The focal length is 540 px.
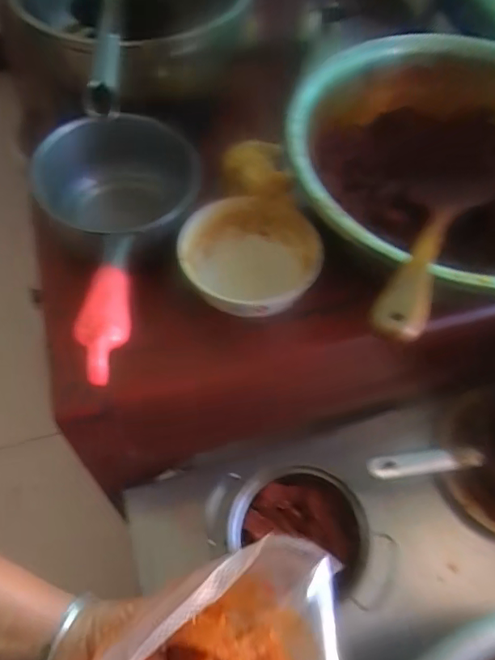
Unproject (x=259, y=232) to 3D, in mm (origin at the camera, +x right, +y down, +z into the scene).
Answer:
(12, -103, 562)

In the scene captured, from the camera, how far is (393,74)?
602mm

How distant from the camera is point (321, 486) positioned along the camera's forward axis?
63.0cm

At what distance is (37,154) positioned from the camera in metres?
0.492

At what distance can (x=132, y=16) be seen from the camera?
61.6 centimetres

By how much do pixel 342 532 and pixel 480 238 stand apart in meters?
0.360

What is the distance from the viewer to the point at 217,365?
21.41 inches

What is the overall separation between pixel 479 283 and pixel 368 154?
0.901ft

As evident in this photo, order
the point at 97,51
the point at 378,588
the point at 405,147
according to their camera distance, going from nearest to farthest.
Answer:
the point at 97,51 < the point at 378,588 < the point at 405,147

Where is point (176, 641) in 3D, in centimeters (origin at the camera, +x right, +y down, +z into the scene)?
(-3.4, 14.9, 25.9)

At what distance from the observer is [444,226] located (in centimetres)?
50.1

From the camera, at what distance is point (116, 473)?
0.660 m

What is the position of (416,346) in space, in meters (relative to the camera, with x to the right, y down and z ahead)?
(0.187, 0.018, 0.598)

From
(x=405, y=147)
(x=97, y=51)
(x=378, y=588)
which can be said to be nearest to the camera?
(x=97, y=51)

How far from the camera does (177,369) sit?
1.754 feet

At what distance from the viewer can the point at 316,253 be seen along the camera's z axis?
1.705 ft

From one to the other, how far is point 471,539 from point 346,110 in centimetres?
55.0

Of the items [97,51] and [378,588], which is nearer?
[97,51]

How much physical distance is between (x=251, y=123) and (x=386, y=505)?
22.05 inches

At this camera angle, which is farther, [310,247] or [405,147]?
[405,147]

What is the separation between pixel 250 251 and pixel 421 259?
0.187 meters

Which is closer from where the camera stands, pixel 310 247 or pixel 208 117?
pixel 310 247

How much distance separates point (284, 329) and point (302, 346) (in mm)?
26
